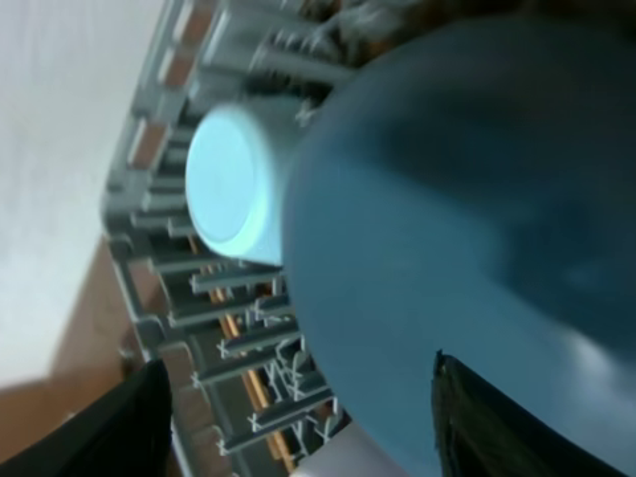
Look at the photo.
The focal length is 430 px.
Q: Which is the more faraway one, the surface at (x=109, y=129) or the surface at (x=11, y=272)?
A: Of the surface at (x=109, y=129) and the surface at (x=11, y=272), the more distant from the viewpoint is the surface at (x=11, y=272).
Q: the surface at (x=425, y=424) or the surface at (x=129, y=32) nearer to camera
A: The surface at (x=425, y=424) and the surface at (x=129, y=32) differ in depth, and the closer of them is the surface at (x=425, y=424).
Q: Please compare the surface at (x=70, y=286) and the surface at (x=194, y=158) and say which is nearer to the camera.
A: Between the surface at (x=70, y=286) and the surface at (x=194, y=158), the lens is nearest to the surface at (x=194, y=158).
